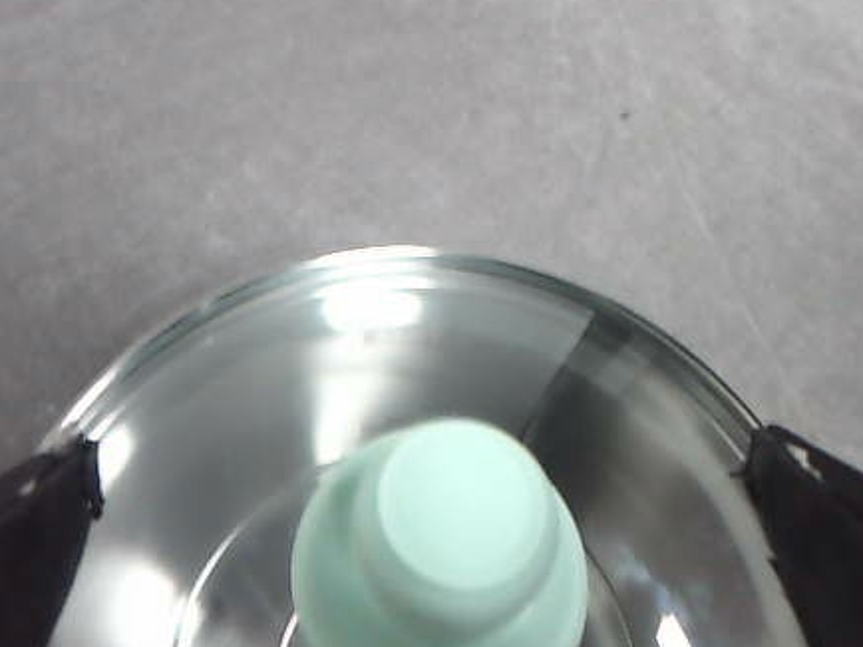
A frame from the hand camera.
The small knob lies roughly 1.8 cm from the fingertips.
